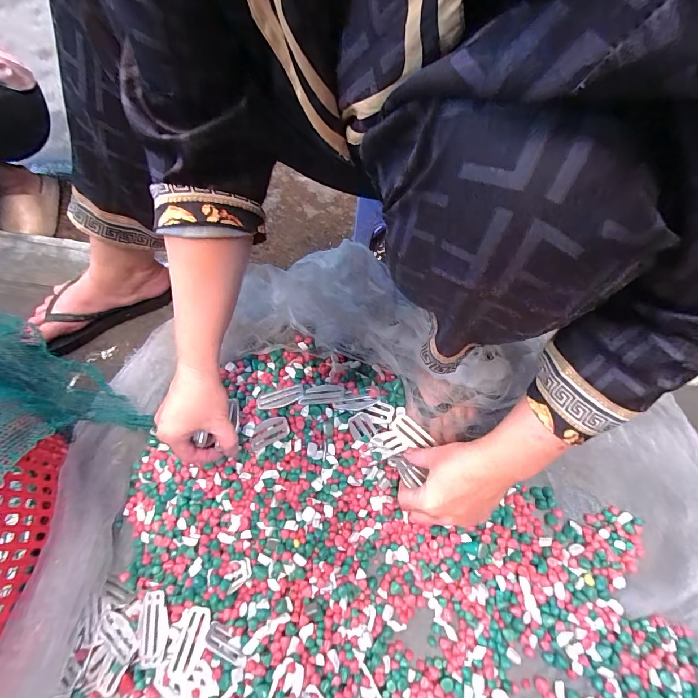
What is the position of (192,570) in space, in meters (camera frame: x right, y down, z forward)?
(-0.177, 0.251, 0.420)

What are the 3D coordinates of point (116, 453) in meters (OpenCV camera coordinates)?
(-0.304, 0.137, 0.485)

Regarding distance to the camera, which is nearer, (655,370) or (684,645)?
(655,370)

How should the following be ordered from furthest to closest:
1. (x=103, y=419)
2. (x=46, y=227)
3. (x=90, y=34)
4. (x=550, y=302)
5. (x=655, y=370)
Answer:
(x=46, y=227), (x=103, y=419), (x=90, y=34), (x=655, y=370), (x=550, y=302)

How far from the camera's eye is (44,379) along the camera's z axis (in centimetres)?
43.2

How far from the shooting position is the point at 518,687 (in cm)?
37.2

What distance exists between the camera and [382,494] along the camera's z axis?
427mm

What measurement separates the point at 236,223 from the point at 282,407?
0.762 feet

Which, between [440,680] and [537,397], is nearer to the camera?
[537,397]

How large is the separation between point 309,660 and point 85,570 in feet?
0.856

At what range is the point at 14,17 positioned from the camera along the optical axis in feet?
4.251

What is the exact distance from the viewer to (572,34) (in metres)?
0.100

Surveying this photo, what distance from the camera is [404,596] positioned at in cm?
40.5

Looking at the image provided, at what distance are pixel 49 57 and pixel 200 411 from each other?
157.3 cm

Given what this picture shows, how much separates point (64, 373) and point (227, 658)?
0.378m

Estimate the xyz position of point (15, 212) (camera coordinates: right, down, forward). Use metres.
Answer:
(-0.711, -0.292, 0.790)

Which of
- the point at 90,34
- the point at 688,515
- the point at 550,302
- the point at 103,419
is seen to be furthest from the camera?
the point at 103,419

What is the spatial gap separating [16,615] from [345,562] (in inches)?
12.76

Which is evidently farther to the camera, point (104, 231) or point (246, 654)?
point (104, 231)

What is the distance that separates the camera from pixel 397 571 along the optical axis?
0.416 metres

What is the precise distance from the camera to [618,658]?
36.9 centimetres

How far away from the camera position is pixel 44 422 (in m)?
0.357

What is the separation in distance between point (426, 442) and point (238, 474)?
0.229 meters
